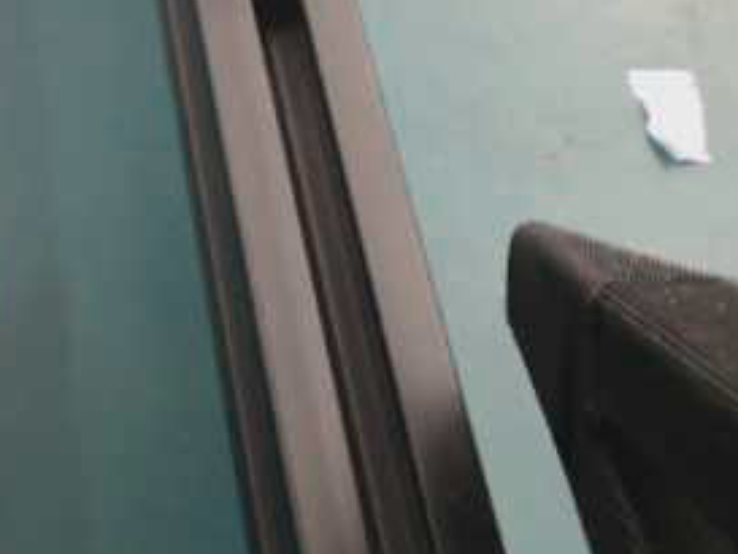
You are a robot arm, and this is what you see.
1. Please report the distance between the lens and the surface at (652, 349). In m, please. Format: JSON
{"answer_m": 0.125}
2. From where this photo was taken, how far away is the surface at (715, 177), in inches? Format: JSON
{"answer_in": 9.8}
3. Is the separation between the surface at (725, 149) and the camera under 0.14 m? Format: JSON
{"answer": false}
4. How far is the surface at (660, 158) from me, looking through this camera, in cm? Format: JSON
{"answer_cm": 24.8}
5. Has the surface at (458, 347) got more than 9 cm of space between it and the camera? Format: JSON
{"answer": true}
